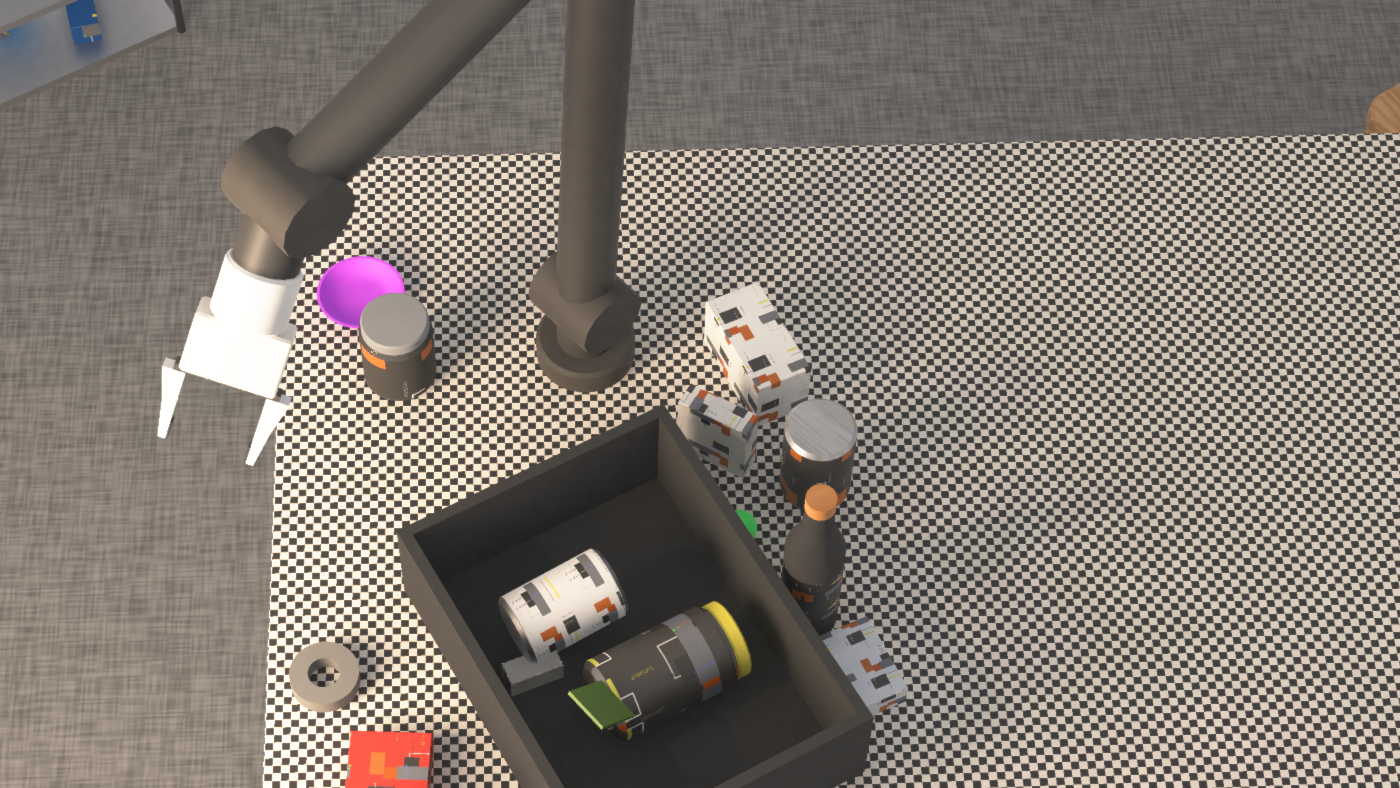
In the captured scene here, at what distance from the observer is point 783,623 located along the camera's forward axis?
107.95 inches

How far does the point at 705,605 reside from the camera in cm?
277.2

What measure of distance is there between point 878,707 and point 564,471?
0.389 m

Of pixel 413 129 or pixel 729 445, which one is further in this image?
pixel 413 129

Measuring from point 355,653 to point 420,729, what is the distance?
10.8 centimetres

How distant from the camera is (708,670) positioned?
2.724 meters

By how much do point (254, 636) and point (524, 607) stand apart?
1120mm

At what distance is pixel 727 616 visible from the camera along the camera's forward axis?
2.743 meters

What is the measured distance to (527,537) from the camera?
2874 millimetres

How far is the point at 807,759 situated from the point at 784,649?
16.2cm

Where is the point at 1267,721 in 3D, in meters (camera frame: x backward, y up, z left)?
(-2.792, -0.325, -0.563)

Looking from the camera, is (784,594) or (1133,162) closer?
(784,594)

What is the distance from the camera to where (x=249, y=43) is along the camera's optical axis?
14.114ft

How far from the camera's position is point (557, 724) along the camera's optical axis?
276.7 centimetres

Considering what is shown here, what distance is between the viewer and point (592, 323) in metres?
2.869

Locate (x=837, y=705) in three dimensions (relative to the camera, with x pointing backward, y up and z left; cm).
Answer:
(-269.7, -29.8, -13.2)

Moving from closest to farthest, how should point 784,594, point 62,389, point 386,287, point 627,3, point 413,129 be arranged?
point 627,3 < point 784,594 < point 386,287 < point 62,389 < point 413,129
